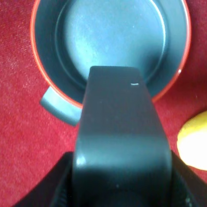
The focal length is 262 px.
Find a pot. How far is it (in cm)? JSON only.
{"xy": [177, 68], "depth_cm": 24.6}
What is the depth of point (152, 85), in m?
0.290
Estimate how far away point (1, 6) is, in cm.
31.0
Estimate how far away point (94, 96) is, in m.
0.128
